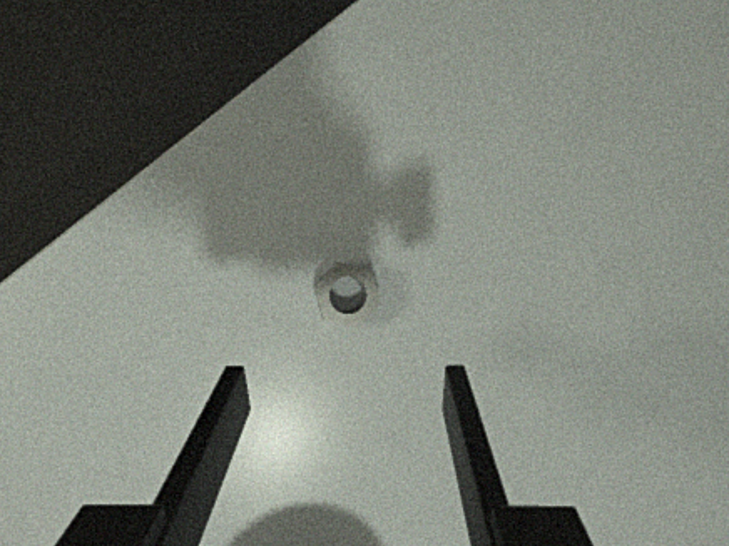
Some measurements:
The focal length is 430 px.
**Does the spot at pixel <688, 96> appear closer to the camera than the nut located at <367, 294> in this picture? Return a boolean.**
false

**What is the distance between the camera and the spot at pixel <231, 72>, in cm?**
95.0 centimeters

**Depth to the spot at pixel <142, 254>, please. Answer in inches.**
9.0 inches

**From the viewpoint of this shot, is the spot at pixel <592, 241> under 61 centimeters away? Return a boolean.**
true

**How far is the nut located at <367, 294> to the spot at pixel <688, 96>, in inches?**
9.9 inches

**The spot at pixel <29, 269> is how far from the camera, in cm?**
22.0 centimeters

